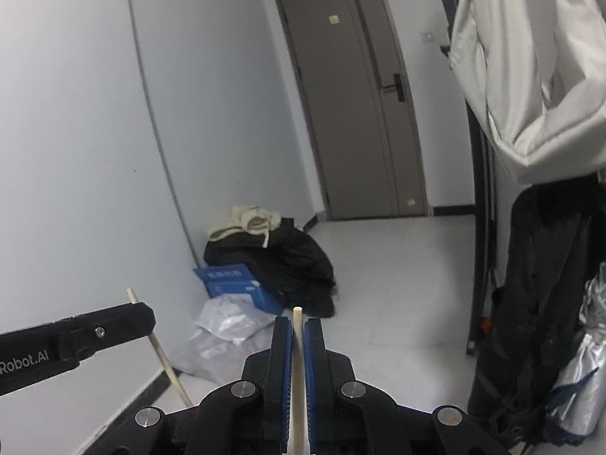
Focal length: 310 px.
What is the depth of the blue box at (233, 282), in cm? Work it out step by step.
Real size ≈ 35.5 cm
Edges: (194, 271), (270, 292)
Apparent size = √((270 - 194)² + (292 - 271)²) = 79 px
Depth = focal length · real size / apparent size = 310 · 35.5 / 79 = 139.3 cm
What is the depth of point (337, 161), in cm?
241.0
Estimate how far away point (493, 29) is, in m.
0.208
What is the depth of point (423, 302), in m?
1.312
